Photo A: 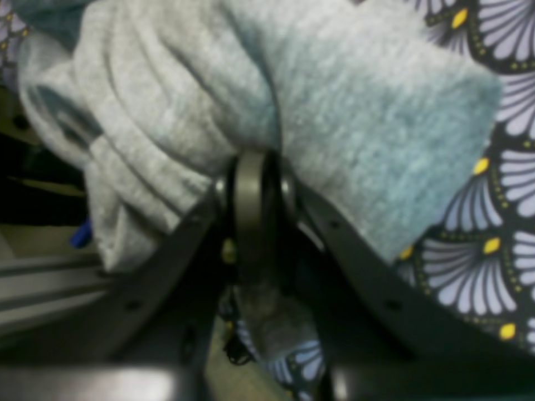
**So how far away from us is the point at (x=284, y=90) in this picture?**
about 113 millimetres

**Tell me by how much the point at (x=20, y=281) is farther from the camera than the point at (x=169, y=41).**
about 81 millimetres

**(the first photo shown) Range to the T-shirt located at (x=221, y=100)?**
about 122 millimetres

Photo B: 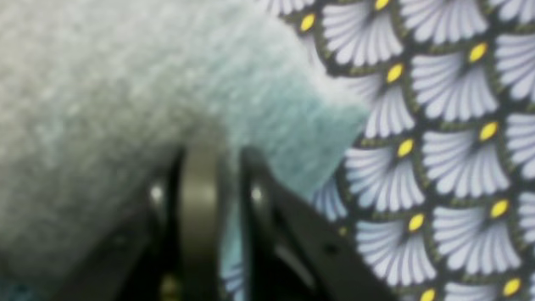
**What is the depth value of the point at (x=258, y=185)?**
about 101 millimetres

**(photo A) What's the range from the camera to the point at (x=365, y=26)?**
about 104 millimetres

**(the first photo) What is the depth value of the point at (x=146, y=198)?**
about 139 millimetres

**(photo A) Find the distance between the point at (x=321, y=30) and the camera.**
about 106 millimetres

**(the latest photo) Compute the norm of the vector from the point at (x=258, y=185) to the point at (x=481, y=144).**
about 105 millimetres

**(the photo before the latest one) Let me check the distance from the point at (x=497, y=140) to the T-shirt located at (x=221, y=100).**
about 98 millimetres

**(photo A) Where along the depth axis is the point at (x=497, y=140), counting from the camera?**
about 97 millimetres

